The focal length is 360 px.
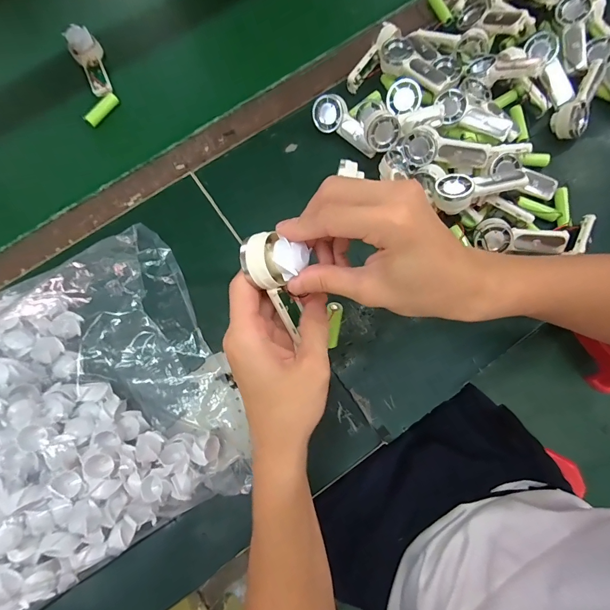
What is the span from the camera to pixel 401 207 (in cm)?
19.8

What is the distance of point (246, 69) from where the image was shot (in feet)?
2.378

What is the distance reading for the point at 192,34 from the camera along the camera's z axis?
2.255 ft

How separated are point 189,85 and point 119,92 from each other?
12.4cm

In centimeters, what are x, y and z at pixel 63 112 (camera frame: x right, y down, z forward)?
(-39.7, -31.6, 63.4)

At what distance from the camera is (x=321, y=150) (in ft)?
1.498

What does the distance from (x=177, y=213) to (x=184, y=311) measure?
0.127 metres

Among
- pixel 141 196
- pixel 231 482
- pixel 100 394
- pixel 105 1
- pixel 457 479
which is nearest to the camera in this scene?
pixel 231 482

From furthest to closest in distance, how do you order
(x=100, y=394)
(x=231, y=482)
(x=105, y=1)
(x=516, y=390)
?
(x=516, y=390)
(x=105, y=1)
(x=100, y=394)
(x=231, y=482)

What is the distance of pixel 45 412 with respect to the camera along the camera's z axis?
0.355 metres

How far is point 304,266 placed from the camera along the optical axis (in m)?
0.242

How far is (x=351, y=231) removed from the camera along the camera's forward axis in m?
0.209

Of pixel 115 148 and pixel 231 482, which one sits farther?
pixel 115 148

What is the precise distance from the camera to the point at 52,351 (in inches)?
15.61

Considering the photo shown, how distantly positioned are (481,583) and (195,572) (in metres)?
0.281

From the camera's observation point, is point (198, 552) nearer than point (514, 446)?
Yes

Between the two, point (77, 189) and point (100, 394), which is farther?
point (77, 189)

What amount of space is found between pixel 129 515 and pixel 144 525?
17mm

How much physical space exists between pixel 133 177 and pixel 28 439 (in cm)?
31.6

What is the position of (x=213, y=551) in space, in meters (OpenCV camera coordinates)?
(-0.089, 0.244, 0.348)

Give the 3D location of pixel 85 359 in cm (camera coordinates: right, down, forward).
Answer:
(-23.3, 6.0, 39.5)

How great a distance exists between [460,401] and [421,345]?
0.138 metres

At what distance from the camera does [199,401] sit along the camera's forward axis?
389 millimetres
